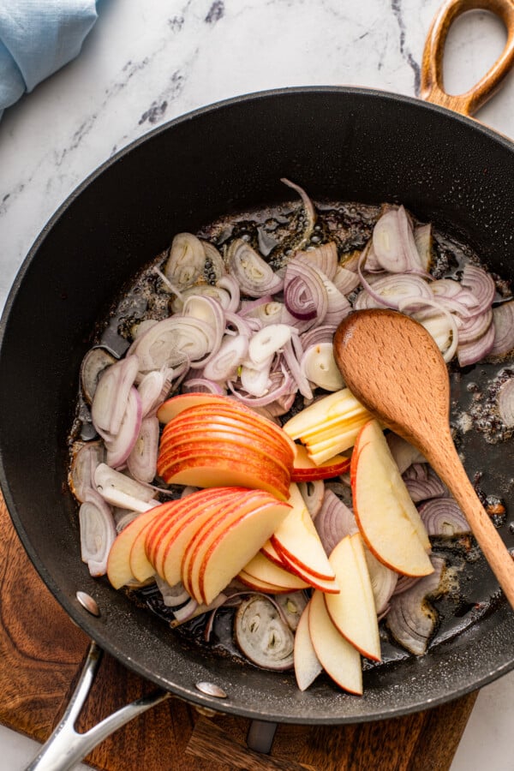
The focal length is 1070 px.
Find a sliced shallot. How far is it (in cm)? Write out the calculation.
Position in the image: (415, 612)
Opposite edges: (403, 647), (434, 556)
Size in the image = sqrt((434 - 403)^2 + (647 - 556)^2) = 96 px
Real size: about 4.1 cm
Distance from the camera = focal length * real size / size in the image = 1070 * 4.1 / 96 = 45.7 cm
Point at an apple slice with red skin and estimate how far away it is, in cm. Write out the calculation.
Position in the image: (386, 507)
Opposite edges: (361, 430), (410, 574)
Size in the image = sqrt((410 - 361)^2 + (574 - 430)^2) = 152 px
Real size: about 6.4 cm
Distance from the camera = focal length * real size / size in the image = 1070 * 6.4 / 152 = 45.1 cm
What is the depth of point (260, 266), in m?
0.488
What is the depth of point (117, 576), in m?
0.452
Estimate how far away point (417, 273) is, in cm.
48.3
